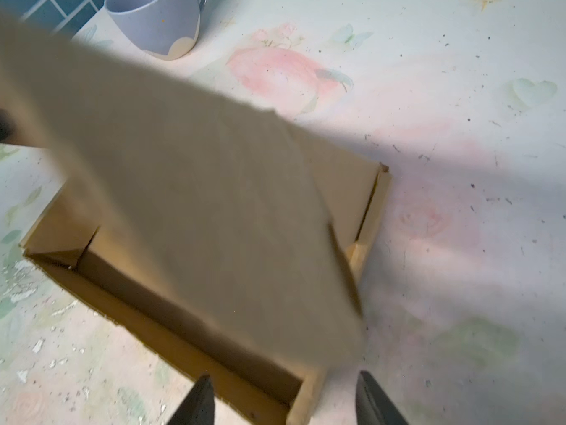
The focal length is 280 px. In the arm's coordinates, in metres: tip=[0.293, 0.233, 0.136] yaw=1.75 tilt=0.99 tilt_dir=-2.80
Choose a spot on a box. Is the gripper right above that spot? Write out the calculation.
Box: at (271, 391)
Going straight down, the gripper lands at: (323, 388)
Error right in the picture ≈ -0.038 m
Error up in the picture ≈ -0.001 m
Picture right, in the arm's axes = (cos(yaw), sin(yaw)) = (cos(1.75), sin(1.75)) = (-0.178, 0.984)
Picture up, in the arm's axes = (-sin(yaw), cos(yaw)) = (-0.984, -0.178)
Move = error right × picture right + error up × picture up = -0.038 × (-0.178, 0.984) + (-0.001) × (-0.984, -0.178) = (0.008, -0.037) m
New position = tip + move = (0.293, 0.233) + (0.008, -0.037) = (0.301, 0.196) m
Distance to move = √(0.008² + (-0.037)²) = 0.038 m
Lined up (within 0.02 m)? 0.038 ≥ 0.02, so no
